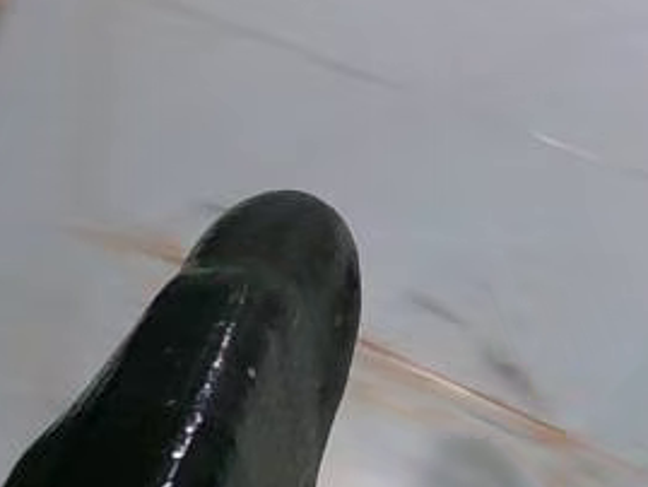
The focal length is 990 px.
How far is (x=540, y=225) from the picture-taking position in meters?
0.247

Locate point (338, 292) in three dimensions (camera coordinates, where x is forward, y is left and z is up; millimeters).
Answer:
(98, -2, -5)

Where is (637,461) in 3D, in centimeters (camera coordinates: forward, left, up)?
(17.8, -5.7, -4.0)

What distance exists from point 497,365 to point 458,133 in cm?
10.4

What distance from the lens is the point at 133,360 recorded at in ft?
0.241

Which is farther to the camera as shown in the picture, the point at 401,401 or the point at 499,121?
the point at 499,121

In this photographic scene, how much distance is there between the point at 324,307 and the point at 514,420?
0.103 meters

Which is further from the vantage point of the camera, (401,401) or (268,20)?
(268,20)

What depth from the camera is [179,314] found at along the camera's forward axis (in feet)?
0.252

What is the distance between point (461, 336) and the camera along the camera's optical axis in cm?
20.7

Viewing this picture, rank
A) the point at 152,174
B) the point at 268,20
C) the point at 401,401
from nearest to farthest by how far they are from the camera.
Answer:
the point at 401,401
the point at 152,174
the point at 268,20

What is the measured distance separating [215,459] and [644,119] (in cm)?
27.2

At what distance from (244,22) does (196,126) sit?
8.1 cm

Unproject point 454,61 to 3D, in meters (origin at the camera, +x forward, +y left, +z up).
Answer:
(0.334, -0.045, 0.062)

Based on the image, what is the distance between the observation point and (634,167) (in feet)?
0.913

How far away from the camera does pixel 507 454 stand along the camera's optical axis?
17.9 cm

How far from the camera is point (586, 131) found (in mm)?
296

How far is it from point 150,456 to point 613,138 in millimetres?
254

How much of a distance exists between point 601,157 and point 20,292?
0.533ft

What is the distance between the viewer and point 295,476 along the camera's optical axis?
84 millimetres

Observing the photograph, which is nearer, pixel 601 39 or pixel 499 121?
pixel 499 121

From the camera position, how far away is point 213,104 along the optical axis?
28.9 centimetres

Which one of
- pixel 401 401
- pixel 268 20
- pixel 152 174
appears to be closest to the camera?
pixel 401 401
